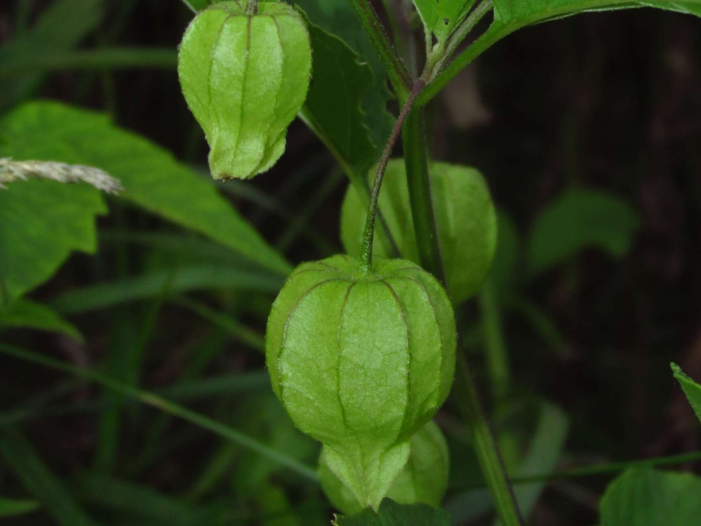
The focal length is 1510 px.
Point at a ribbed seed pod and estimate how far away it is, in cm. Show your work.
Pixel: (360, 363)
Edge pixels: (353, 258), (373, 507)
Size in the image = sqrt((373 - 353)^2 + (507 - 258)^2) = 250 px
Real size: about 3.5 cm
Depth = focal length * real size / size in the image = 1510 * 3.5 / 250 = 21.1 cm
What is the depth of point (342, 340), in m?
0.207
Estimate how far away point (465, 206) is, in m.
0.248
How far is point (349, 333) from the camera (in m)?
0.207
